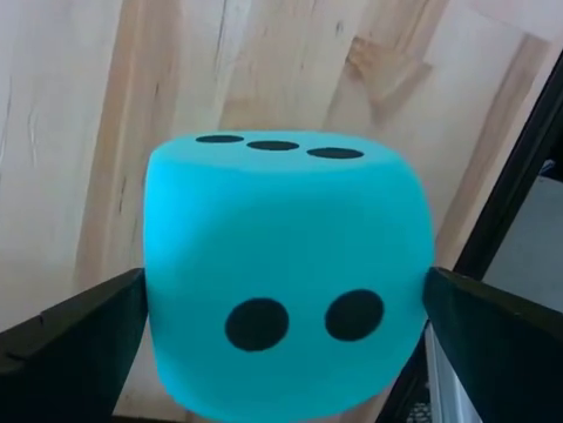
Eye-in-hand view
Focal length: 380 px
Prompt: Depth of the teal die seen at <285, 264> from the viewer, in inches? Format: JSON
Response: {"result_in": 3.8}

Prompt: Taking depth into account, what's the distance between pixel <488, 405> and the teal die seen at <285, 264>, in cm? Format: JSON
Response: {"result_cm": 5.4}

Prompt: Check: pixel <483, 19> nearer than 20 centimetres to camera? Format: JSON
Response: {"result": true}

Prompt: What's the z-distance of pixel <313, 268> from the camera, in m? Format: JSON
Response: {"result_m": 0.099}

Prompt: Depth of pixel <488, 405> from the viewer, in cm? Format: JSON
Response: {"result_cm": 8.5}

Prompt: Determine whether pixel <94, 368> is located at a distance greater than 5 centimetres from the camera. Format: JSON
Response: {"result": true}

